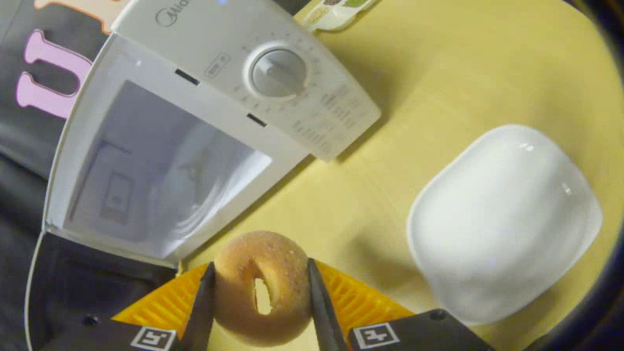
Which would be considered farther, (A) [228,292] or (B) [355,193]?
(B) [355,193]

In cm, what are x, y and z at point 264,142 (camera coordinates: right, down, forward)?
(-4.8, -3.8, 24.8)

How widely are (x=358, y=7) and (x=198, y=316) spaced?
1.623 feet

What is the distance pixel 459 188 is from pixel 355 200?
0.344 feet

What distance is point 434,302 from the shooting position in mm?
160

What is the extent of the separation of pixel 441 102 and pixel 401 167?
0.293 ft

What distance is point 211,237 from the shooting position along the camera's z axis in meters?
0.348

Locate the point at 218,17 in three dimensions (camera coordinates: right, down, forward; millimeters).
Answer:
(-53, -113, 120)

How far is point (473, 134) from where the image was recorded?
7.64 inches

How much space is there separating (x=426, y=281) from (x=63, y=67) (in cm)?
84.4

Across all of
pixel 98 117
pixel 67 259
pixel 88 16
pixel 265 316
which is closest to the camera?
pixel 265 316

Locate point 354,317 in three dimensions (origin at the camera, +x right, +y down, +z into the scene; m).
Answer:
(0.021, 0.065, 0.086)

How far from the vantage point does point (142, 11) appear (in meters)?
0.095

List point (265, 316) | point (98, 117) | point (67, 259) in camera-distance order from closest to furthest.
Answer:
point (265, 316) → point (98, 117) → point (67, 259)

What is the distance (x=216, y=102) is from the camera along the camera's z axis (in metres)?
0.194

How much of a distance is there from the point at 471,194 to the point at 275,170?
0.207 meters

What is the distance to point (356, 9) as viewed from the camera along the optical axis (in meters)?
0.345

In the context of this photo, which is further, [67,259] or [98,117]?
[67,259]

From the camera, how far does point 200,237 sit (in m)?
0.342

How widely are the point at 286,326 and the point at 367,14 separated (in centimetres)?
48.9

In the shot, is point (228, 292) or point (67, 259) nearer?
point (228, 292)

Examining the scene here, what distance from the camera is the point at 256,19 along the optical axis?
0.130 meters

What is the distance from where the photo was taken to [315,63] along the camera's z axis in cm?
17.1
